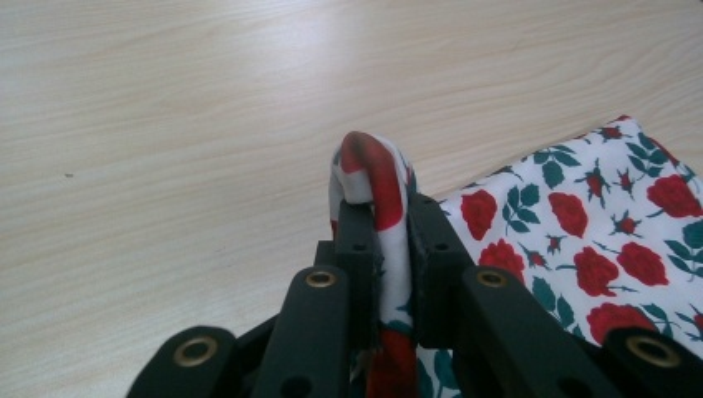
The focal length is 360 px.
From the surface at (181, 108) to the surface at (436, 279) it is twenty-four centimetres.
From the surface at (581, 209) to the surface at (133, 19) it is thirty-seven centimetres.
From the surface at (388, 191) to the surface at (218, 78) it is twenty-three centimetres.
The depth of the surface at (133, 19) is twenty-nine centimetres.
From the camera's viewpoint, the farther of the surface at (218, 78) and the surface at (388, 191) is the surface at (218, 78).
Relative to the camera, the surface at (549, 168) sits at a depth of twenty-five centimetres.
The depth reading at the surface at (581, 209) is twenty-four centimetres.
